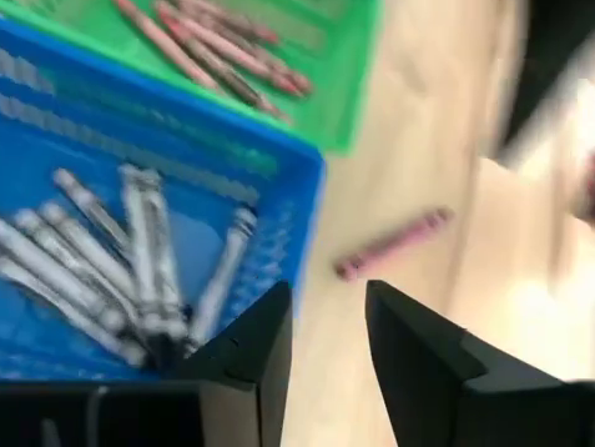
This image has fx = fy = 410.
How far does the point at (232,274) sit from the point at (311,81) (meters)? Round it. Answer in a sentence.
The direct distance between the point at (311,81) and the point at (232,274) works out to 0.13 m.
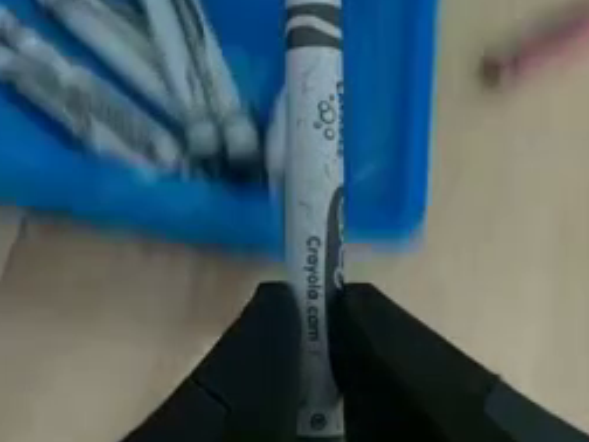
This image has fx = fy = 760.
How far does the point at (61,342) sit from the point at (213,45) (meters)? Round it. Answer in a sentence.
The direct distance between the point at (213,45) and the point at (61,342) works out to 0.08 m.
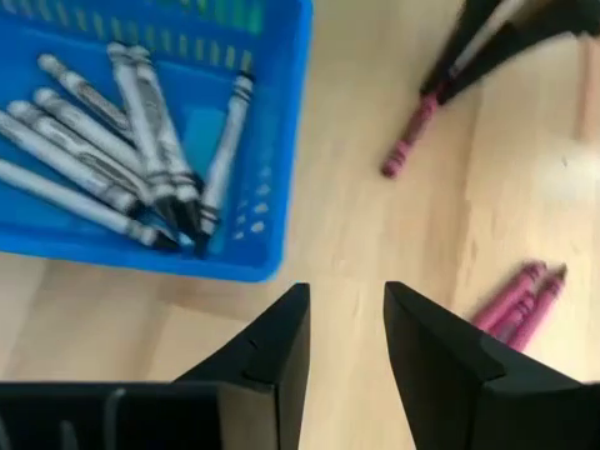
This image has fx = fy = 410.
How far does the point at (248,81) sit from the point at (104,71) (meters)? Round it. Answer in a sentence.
The direct distance between the point at (104,71) and the point at (248,81) works out to 0.06 m.
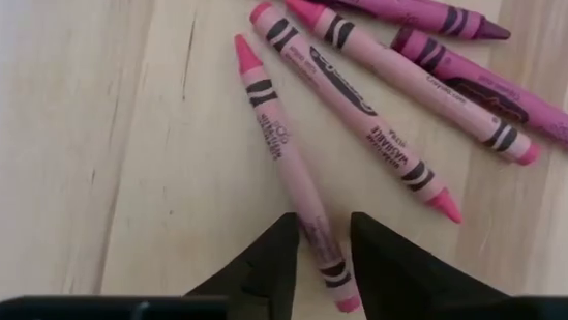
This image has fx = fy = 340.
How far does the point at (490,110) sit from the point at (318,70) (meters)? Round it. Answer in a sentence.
The direct distance between the point at (318,70) and the point at (490,110) works out to 0.06 m.
